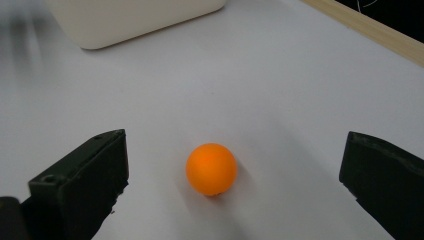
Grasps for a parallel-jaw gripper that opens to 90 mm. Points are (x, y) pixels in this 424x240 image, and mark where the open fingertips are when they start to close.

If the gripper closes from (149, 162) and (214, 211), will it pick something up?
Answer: No

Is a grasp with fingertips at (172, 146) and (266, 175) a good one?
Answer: Yes

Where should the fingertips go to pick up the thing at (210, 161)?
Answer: [[175, 178], [248, 172]]

